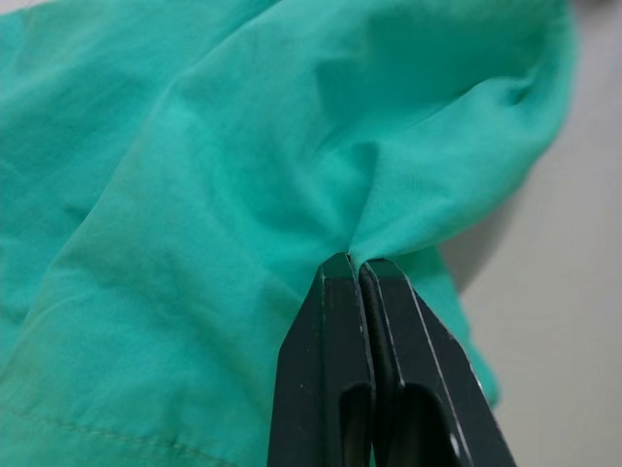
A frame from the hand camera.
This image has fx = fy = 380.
| distance camera to the spot at pixel column 116, row 25 | 12 cm |
| more remote of the spot at pixel column 120, row 76 and the spot at pixel column 287, row 376 | the spot at pixel column 120, row 76 |
| viewer distance to the spot at pixel column 262, row 244 | 10 cm |
| estimated 3D distance, the spot at pixel column 262, row 244 to the spot at pixel column 116, row 25 | 9 cm |
| the spot at pixel column 17, row 16 → the spot at pixel column 287, row 376 length | 16 cm |
| est. distance the spot at pixel column 200, row 167 to the spot at pixel column 73, row 424 | 7 cm |
